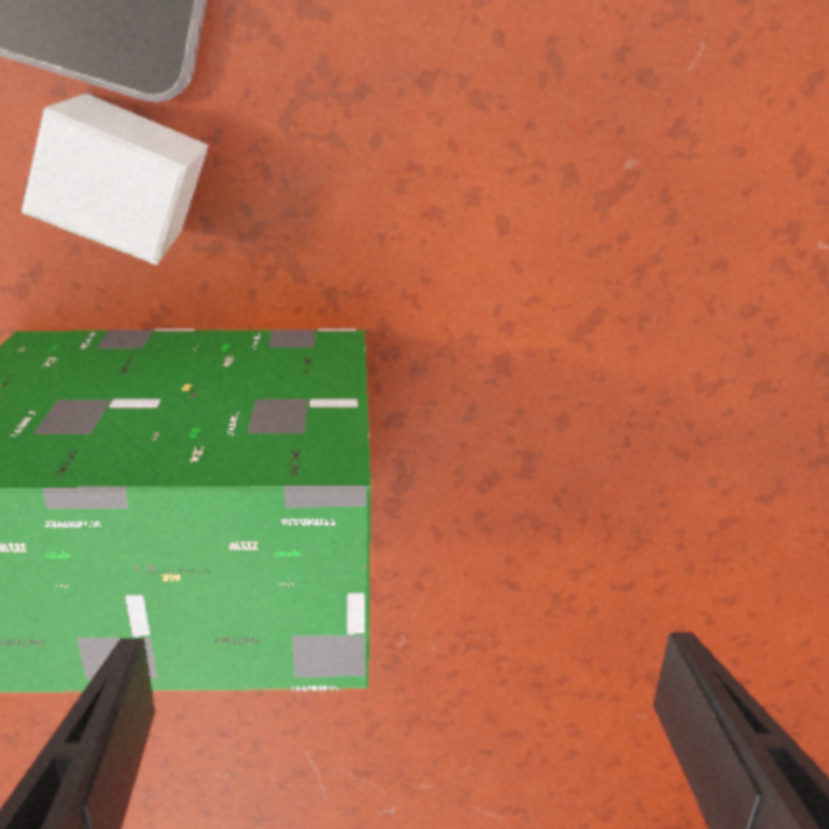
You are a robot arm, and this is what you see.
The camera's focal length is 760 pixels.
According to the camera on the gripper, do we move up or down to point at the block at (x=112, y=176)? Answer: up
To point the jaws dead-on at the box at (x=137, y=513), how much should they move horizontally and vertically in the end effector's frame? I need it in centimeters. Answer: left by 5.5 / up by 1.0
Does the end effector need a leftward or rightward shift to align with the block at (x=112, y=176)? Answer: left
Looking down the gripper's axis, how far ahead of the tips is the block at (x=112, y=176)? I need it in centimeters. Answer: 8.8
